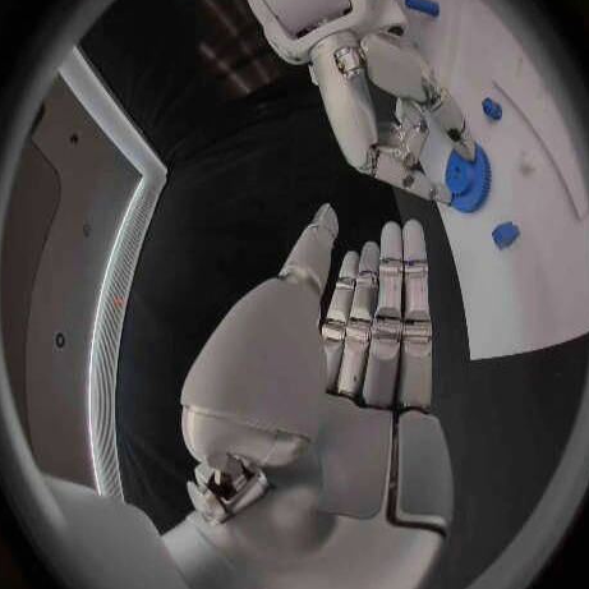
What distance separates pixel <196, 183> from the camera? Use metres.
about 1.106m

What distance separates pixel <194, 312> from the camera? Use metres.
about 0.751m

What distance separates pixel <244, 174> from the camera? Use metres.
about 1.005m

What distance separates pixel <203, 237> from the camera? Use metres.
about 0.897m

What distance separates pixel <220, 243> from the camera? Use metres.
about 0.854m

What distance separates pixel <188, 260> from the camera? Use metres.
about 0.866m

